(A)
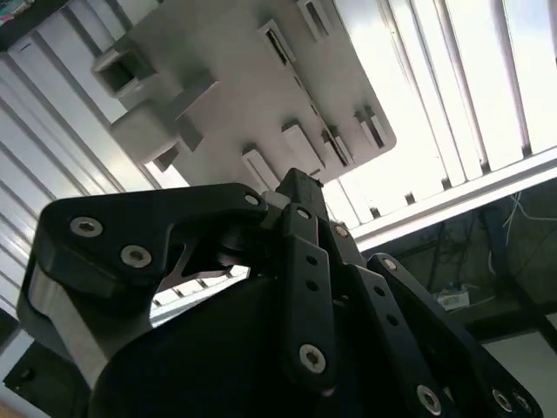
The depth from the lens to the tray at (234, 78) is 310 mm.
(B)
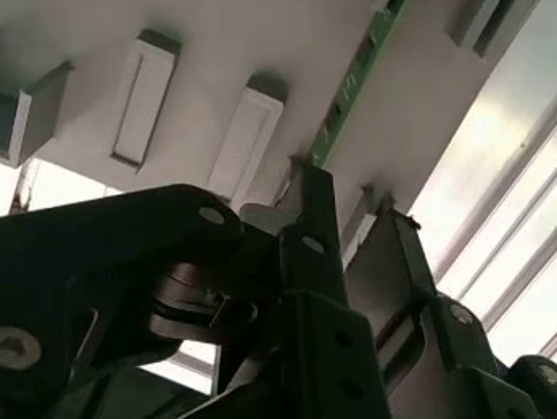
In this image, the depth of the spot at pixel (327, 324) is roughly 92 mm.
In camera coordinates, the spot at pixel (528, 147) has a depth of 281 mm.
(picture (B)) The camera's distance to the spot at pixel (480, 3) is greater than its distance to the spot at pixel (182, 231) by 126 mm.
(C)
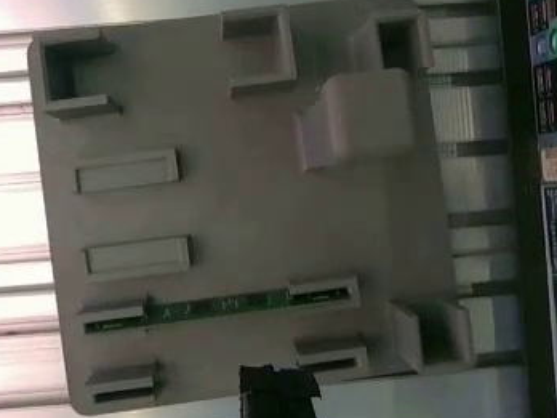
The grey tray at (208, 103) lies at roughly 341 mm from the camera.
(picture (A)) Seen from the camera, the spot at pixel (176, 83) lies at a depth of 314 mm.
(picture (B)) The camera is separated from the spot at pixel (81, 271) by 88 mm.
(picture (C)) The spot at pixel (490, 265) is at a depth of 368 mm.
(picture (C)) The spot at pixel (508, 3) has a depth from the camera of 341 mm.
